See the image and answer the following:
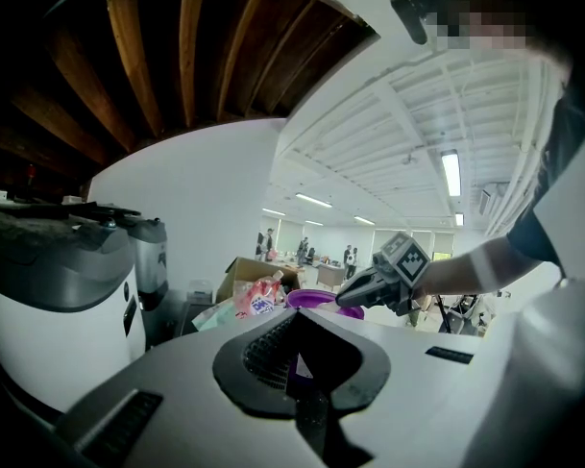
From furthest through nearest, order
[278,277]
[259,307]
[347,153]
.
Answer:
[347,153], [278,277], [259,307]

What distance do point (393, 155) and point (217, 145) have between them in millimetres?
2314

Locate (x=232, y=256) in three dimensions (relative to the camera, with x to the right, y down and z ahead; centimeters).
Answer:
(-59.5, 22.0, 138.6)

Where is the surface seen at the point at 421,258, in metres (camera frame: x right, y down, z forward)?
(0.229, 0.044, 0.206)

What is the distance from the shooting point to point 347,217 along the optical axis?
502.1 cm

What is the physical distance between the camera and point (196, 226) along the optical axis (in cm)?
116.6

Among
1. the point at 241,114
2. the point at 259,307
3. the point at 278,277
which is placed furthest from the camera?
the point at 241,114

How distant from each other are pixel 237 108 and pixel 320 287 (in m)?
4.603

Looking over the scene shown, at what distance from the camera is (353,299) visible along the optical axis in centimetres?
25.5

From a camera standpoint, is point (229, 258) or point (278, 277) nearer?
point (278, 277)

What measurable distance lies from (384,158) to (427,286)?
96.04 inches

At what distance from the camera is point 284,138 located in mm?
1676

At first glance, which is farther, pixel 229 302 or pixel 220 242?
pixel 220 242

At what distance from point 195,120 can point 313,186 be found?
290.8 cm

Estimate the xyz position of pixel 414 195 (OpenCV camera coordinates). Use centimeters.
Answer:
(278.7, -89.8, 269.3)

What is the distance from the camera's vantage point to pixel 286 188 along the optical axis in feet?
12.933

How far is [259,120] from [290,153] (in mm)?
905

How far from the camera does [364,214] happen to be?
4.792 m

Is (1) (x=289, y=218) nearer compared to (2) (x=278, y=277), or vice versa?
(2) (x=278, y=277)

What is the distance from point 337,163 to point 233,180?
1.925 metres

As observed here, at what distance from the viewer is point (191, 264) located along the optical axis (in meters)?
1.164

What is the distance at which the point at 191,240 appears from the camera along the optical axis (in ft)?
3.774

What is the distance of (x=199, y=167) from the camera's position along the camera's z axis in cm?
112.2
